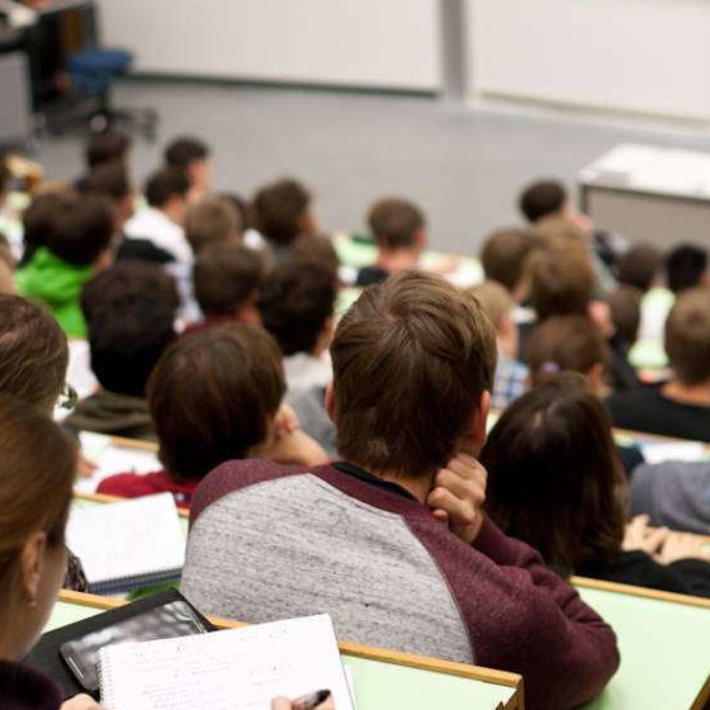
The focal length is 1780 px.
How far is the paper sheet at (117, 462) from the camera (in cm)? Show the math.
Opposite edges: (81, 456), (158, 456)
True span: about 14.0 cm
Span in the image = 158 - 81 = 77 px
Distance from the camera = focal length * true span / span in the image = 1780 * 14.0 / 77 = 323.6 cm
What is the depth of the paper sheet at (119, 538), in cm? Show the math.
Opposite edges: (66, 541), (186, 541)
True span: about 16.4 cm
Span in the image = 186 - 66 = 120 px
Distance from the camera = focal length * true span / span in the image = 1780 * 16.4 / 120 = 243.3 cm
